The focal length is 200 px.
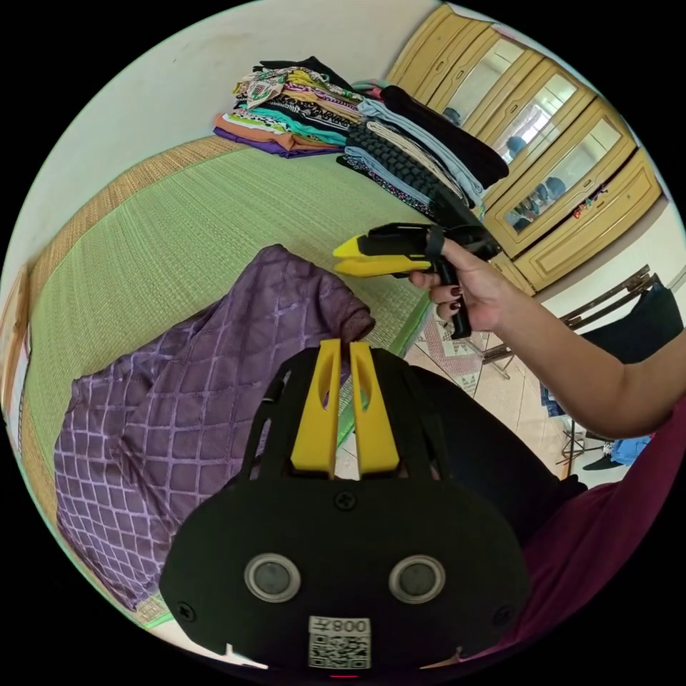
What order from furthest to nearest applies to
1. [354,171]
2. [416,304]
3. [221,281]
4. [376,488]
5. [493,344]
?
[493,344], [354,171], [416,304], [221,281], [376,488]

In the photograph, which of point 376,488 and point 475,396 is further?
point 475,396

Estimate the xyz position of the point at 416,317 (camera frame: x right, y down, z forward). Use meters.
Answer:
(0.157, -0.072, 0.429)

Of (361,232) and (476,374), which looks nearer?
(361,232)

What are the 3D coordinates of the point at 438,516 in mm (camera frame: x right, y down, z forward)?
(26, 47, 42)

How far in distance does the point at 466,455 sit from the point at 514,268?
213.2 cm

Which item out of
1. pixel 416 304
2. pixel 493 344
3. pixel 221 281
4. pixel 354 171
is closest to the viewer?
pixel 221 281

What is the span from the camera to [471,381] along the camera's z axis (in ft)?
4.625

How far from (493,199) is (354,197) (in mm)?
1548

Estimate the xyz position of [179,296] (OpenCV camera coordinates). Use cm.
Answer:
(-31.7, -10.2, 29.5)

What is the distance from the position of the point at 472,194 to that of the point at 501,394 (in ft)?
5.692

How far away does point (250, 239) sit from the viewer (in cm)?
37.8

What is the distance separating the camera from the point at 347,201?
525mm

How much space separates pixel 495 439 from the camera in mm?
268

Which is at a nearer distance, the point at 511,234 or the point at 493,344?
the point at 511,234

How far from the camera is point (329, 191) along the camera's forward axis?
0.521 m

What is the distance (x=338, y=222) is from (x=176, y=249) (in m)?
0.405

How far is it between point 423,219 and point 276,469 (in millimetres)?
830

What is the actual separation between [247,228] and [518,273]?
2271 millimetres

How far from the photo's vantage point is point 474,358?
58.43 inches

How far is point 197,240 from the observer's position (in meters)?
0.338

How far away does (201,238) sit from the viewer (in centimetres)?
34.2

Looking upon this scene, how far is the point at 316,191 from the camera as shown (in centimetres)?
50.2
